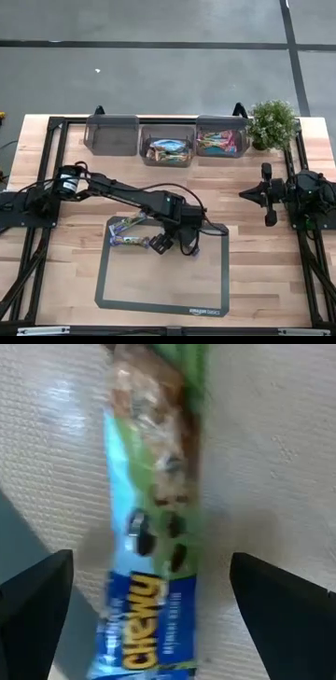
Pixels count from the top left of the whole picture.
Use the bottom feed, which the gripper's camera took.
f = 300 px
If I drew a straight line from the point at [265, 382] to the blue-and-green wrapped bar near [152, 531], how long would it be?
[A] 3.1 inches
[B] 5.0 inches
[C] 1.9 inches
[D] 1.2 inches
[A]
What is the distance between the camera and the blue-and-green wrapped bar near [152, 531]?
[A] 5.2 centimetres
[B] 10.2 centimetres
[B]
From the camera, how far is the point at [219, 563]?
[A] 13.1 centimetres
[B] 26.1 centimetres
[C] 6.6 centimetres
[A]
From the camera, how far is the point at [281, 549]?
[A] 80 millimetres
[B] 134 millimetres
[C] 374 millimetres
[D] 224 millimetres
[B]
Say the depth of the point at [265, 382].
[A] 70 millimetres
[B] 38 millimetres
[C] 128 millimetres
[C]
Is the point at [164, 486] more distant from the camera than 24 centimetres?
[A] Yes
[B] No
[B]
